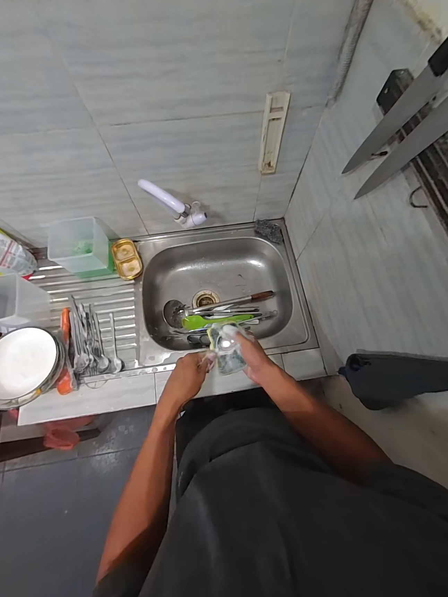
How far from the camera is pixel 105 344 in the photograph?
746 millimetres

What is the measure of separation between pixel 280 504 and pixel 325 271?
0.525 metres

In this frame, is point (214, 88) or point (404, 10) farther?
point (214, 88)

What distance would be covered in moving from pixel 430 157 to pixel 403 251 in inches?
5.40

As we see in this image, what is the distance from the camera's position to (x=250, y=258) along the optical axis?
38.22 inches

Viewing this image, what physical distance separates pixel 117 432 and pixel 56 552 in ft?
1.885

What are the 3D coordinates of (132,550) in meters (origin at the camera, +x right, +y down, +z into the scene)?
(-0.134, 0.371, 0.348)

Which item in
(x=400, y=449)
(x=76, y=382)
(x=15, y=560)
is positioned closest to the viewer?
(x=400, y=449)

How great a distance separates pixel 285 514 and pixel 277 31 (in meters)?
0.708

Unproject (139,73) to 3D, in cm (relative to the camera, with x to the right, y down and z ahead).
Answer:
(-15.5, -41.3, 43.3)

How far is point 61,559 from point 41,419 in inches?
42.71

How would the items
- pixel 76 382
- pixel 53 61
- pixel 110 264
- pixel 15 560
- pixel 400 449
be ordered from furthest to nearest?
1. pixel 15 560
2. pixel 110 264
3. pixel 76 382
4. pixel 400 449
5. pixel 53 61

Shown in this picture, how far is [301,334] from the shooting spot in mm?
772

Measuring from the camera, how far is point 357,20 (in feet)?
1.289

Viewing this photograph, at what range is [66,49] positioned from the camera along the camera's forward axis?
1.282 feet

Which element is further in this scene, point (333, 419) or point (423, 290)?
point (333, 419)

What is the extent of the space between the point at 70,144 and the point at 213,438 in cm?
71.5

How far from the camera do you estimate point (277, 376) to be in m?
0.485

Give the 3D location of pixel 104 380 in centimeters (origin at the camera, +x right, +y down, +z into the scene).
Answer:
(-35.8, 24.7, 70.7)

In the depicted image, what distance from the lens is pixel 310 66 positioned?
461mm

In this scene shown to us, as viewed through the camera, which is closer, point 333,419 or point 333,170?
point 333,419

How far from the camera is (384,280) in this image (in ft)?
1.431

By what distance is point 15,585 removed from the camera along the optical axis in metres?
1.136
